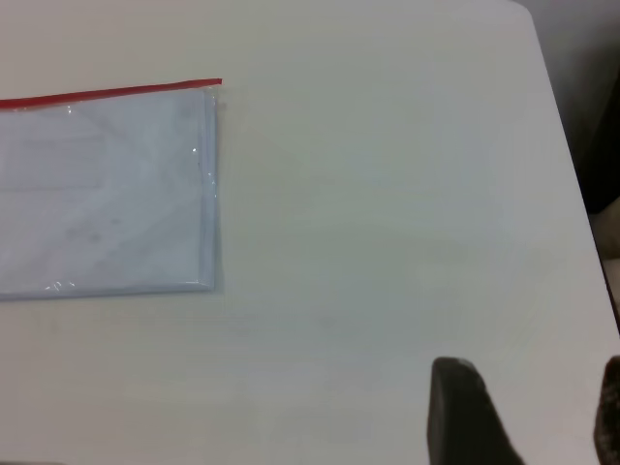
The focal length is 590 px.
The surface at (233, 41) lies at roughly 26.5 inches from the camera.
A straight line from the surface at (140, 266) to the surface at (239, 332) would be 4.3 inches long.
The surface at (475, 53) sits 26.4 inches from the camera.
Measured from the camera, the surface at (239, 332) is 19.6 inches away.
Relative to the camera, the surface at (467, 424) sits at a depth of 3.8 inches.
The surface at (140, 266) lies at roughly 20.7 inches from the camera.
